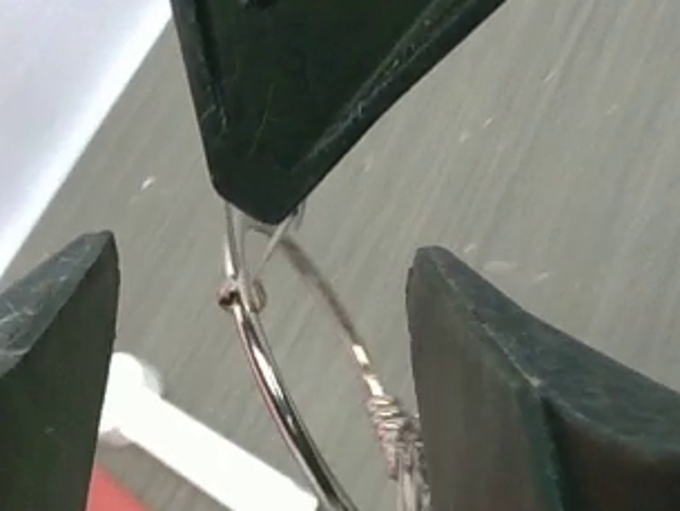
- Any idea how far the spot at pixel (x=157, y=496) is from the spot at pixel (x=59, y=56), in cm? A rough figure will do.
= 42
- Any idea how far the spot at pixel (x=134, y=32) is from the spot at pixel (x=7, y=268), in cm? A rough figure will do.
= 26
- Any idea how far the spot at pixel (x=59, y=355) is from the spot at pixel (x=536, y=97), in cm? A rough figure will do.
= 52
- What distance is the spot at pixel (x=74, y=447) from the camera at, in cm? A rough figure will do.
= 12
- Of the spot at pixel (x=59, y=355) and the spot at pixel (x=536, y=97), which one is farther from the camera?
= spot at pixel (x=536, y=97)
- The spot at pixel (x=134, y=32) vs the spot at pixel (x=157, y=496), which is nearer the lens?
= spot at pixel (x=157, y=496)
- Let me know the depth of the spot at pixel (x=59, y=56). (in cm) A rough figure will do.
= 78
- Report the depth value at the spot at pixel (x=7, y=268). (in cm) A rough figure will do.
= 77
